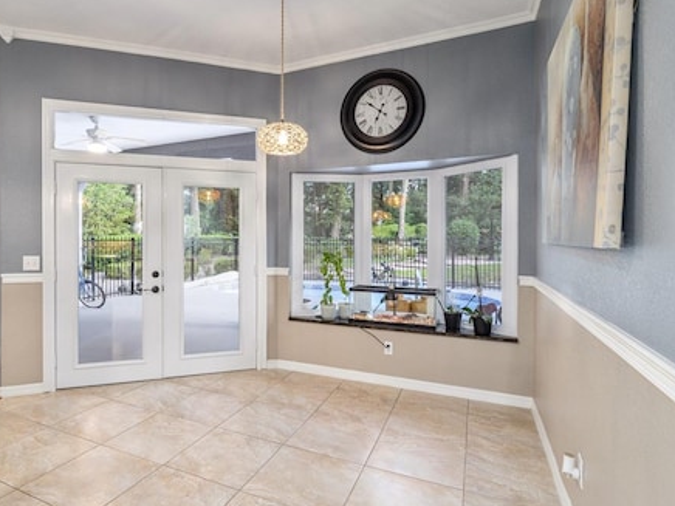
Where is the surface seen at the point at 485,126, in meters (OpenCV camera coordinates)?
(1.15, -1.02, 3.53)

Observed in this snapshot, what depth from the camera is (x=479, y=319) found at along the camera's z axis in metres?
3.68

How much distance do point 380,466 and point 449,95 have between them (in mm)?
2869

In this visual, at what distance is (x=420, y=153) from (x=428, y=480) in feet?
8.10

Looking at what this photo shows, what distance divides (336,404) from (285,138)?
210 cm

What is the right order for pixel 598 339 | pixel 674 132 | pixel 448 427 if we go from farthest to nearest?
pixel 448 427, pixel 598 339, pixel 674 132

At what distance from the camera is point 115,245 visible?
3.57 metres

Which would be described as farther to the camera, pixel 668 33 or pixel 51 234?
pixel 51 234

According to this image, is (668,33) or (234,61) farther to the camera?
(234,61)

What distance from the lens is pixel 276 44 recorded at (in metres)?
3.64

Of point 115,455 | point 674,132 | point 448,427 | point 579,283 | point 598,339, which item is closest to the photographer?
point 674,132

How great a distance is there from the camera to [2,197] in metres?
3.13

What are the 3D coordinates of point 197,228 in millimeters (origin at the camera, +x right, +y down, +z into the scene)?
(-1362, -242, 3881)

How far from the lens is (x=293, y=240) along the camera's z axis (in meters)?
4.19

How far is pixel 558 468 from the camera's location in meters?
2.45

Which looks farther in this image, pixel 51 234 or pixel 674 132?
pixel 51 234

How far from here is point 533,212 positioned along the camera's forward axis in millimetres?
3399

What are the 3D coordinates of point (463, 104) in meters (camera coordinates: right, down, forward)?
(1.00, -1.22, 3.59)

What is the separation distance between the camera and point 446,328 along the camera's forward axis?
12.5ft

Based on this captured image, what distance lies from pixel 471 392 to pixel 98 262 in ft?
11.1

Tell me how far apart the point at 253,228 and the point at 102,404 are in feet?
6.59

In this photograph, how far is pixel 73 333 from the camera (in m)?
3.41

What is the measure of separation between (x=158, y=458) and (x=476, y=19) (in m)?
3.88
